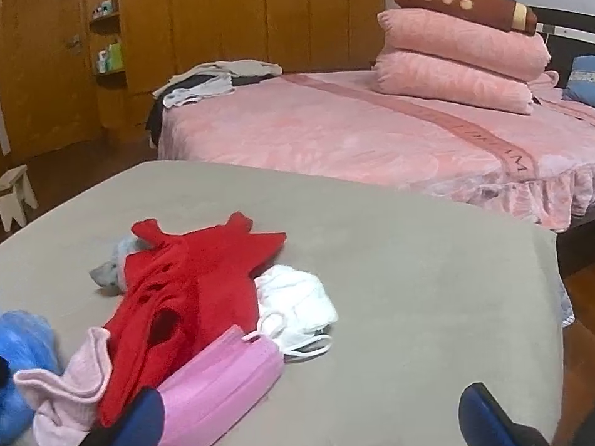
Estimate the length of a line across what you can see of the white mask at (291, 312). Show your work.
True size ≈ 4.5 cm
Opposite edges: (259, 314), (335, 310)
Size in the image = sqrt((335 - 259)^2 + (314 - 310)^2) = 76 px
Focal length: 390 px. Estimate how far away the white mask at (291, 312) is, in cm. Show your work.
Depth = focal length * true size / size in the image = 390 * 4.5 / 76 = 23.1 cm
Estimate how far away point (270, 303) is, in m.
0.217
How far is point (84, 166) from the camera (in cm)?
236.0
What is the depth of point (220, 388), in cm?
17.5
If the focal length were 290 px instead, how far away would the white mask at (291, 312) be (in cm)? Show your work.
Depth = focal length * true size / size in the image = 290 * 4.5 / 76 = 17.2 cm
